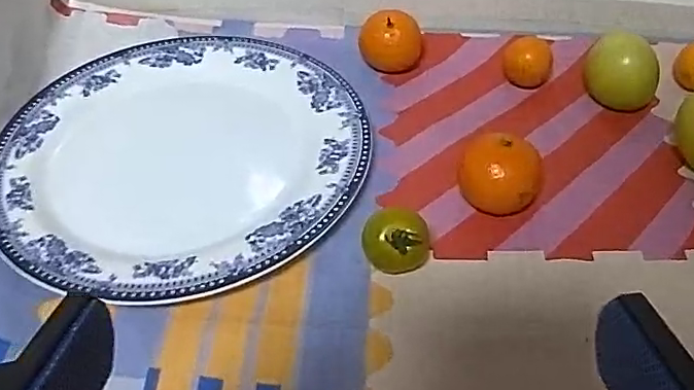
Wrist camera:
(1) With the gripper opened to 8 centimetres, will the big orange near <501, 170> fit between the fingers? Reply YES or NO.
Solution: YES
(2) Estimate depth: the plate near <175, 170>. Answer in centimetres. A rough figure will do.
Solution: 34 centimetres
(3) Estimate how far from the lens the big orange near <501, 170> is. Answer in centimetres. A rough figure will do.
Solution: 30 centimetres
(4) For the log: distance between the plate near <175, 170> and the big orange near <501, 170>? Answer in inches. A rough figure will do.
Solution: 7 inches
